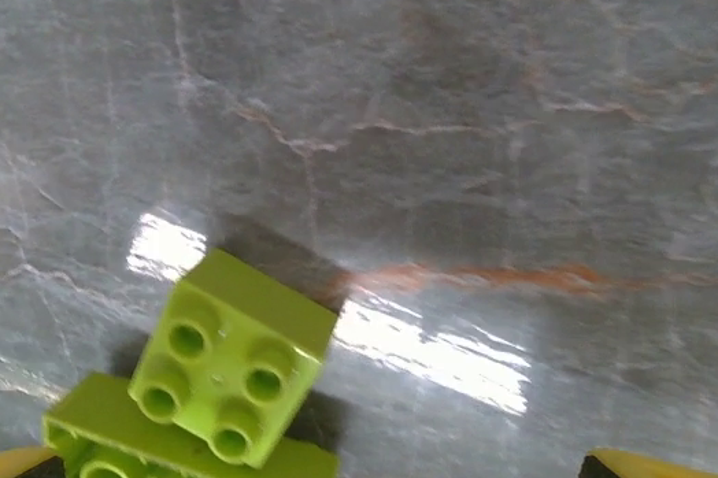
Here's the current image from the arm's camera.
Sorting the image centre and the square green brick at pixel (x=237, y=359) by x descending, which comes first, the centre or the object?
the centre
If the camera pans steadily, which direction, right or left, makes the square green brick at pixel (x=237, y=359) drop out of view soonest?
right
